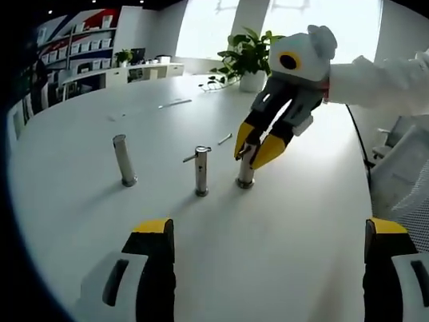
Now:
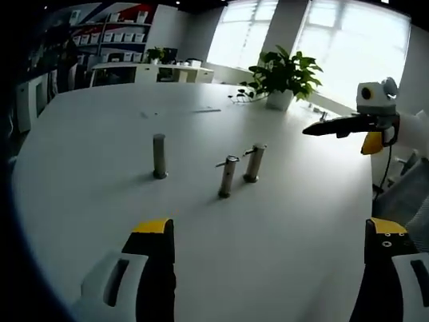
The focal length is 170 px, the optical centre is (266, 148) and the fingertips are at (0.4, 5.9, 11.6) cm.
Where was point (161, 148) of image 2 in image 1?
[124, 152]
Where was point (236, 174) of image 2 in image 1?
[213, 168]
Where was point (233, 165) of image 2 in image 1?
[204, 157]
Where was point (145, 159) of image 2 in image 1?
[113, 167]
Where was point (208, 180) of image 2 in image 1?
[182, 178]
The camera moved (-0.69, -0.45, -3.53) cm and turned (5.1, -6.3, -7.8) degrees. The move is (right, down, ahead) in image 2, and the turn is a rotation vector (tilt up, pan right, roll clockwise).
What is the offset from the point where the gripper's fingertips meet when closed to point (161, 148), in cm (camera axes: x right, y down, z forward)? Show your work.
Match in image 1: (124, 152)
Lens distortion: too large to triangulate
Depth ≈ 20.1 cm
Right of the camera ≈ -14.4 cm
Down from the camera ≈ 0.1 cm
Offset = (right, down, depth) - fingertips = (-14.4, 0.1, 20.1) - (0.4, 5.9, 11.6) = (-14.8, -5.8, 8.5) cm
Between the fingers? no
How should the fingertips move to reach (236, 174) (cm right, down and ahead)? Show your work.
Match in image 1: (213, 168)
Lens distortion: small
With the camera's turn undone = (213, 168) rotated by (-5.1, 6.3, 7.8) degrees = (229, 177)
Parallax in x = 229 - 236 = -7 px, too small to triangulate
Depth ≈ 29.1 cm
Right of the camera ≈ -5.2 cm
Down from the camera ≈ 4.6 cm
Offset = (right, down, depth) - fingertips = (-5.2, 4.6, 29.1) - (0.4, 5.9, 11.6) = (-5.6, -1.3, 17.5) cm
Between the fingers? no
